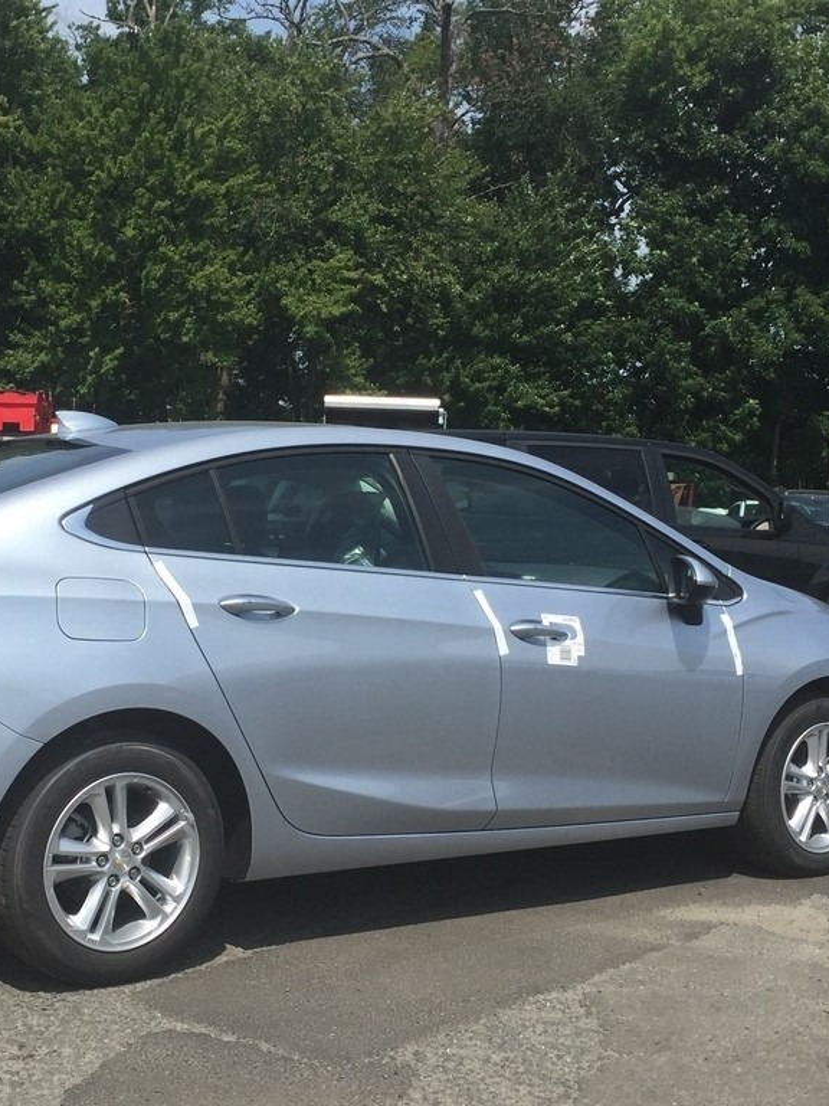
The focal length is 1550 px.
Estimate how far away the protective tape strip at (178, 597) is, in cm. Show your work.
Endpoints: (156, 558), (197, 628)
Real span ≈ 23.9 cm
Apparent span = sqrt((197 - 156)^2 + (628 - 558)^2) = 81 px
Depth = focal length * real span / apparent span = 1550 * 23.9 / 81 = 457.3 cm
